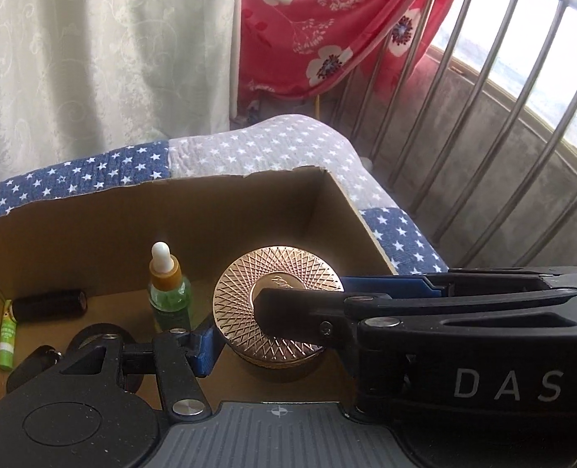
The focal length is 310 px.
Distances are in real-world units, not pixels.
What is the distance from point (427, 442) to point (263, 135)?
45.2 centimetres

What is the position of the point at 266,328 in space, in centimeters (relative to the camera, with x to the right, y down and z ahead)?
(-0.8, 3.4, 10.8)

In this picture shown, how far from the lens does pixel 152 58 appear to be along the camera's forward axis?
0.762 m

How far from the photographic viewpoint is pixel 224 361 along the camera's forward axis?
222 mm

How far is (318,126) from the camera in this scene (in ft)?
1.724

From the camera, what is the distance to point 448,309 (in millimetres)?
65

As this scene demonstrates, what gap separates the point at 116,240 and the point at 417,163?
3.615 feet

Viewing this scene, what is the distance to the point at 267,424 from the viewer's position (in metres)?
0.056

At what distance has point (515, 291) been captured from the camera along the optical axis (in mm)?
97

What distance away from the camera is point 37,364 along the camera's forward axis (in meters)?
0.167

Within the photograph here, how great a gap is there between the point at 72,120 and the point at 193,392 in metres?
0.883

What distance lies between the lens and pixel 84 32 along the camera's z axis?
0.499 metres

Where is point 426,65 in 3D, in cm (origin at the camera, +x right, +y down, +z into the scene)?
(49.1, -60.1, 91.0)

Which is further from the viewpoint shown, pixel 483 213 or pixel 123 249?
pixel 483 213

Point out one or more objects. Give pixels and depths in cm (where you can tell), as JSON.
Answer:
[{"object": "engraved lid", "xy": [239, 295], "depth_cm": 12.4}, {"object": "green lip balm", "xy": [7, 336]}, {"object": "cream curtain", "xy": [73, 55], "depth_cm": 52.6}, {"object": "red floral cloth", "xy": [321, 34], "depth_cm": 100.5}, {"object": "black tube", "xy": [50, 305], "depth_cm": 20.1}, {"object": "cardboard box", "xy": [123, 220], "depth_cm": 19.1}]

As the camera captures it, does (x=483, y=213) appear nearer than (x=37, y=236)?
No

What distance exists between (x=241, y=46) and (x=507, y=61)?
0.995 metres

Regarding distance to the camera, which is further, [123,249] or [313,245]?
[313,245]
